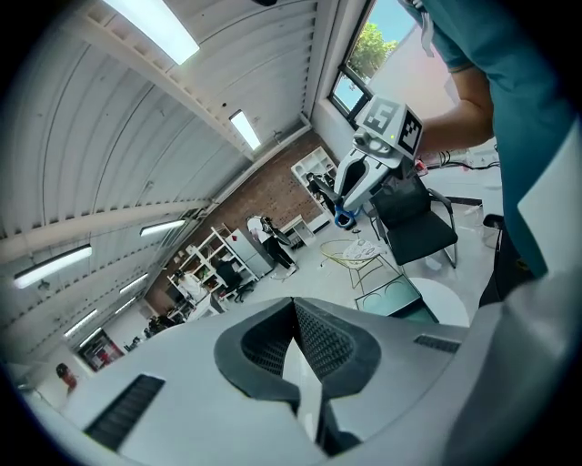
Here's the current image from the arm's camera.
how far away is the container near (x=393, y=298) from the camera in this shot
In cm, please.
About 64.5 cm.

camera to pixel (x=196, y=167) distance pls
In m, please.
About 3.382 m.

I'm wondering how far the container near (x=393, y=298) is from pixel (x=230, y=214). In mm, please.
About 6427 mm.

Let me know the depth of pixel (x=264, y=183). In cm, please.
About 573.8 cm.

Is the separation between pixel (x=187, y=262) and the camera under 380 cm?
No.

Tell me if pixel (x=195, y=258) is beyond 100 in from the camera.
Yes.

